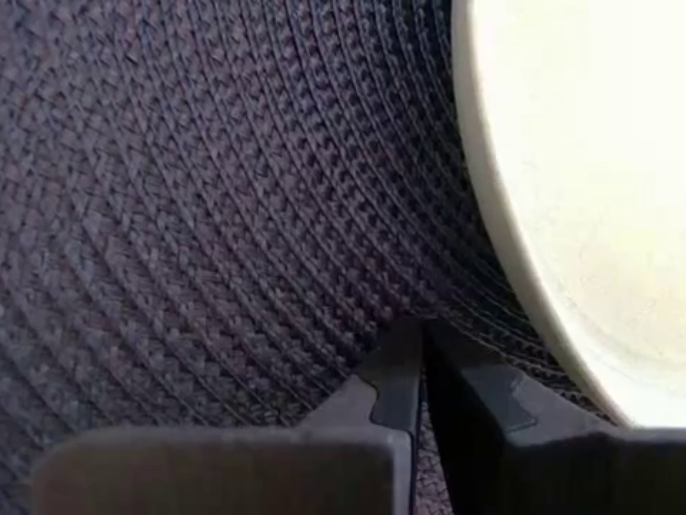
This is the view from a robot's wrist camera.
Prompt: What's the depth of the surface at (x=388, y=394) in this frame? [inches]
Response: Looks like 2.6 inches.

Prompt: How far is the surface at (x=682, y=312) located from the surface at (x=70, y=89)? [inches]
Response: The distance is about 6.3 inches.

Prompt: The surface at (x=143, y=152) or the surface at (x=379, y=379): which one is nearer the camera?
Response: It looks like the surface at (x=379, y=379) is nearer.

Prompt: The surface at (x=342, y=259) closer than 7 inches to the lens? Yes or no?
Response: Yes

Prompt: Measure how much further back the surface at (x=682, y=312) is relative to the surface at (x=70, y=89). [inches]
Response: It's 1.4 inches farther away.

